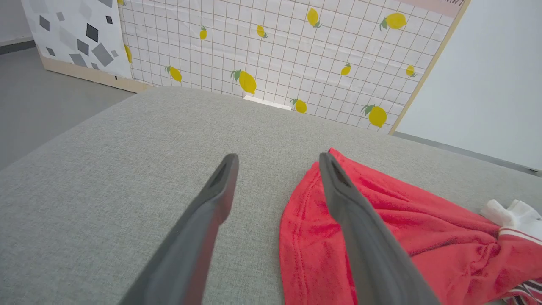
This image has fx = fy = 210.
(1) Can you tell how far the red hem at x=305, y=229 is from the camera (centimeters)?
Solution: 18.4 centimeters
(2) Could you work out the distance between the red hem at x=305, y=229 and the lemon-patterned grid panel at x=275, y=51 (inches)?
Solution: 30.5 inches
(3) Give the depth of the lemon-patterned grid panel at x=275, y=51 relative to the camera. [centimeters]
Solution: 81.6 centimeters
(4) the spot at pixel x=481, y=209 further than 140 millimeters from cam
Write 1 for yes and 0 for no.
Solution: 1
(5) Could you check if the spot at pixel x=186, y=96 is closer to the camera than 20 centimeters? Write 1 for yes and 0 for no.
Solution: 0
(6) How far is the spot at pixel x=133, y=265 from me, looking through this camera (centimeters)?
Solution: 15.3 centimeters
